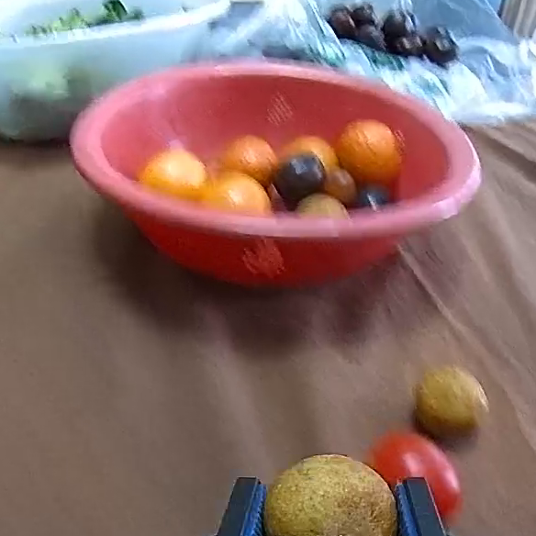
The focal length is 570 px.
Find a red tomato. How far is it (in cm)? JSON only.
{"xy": [405, 453], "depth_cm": 17.4}
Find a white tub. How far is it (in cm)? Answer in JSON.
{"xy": [27, 89], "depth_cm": 29.7}
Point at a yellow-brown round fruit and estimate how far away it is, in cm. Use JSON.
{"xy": [329, 511], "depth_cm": 11.0}
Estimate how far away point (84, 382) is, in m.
0.21
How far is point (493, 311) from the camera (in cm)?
27.1
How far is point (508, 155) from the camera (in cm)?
41.3
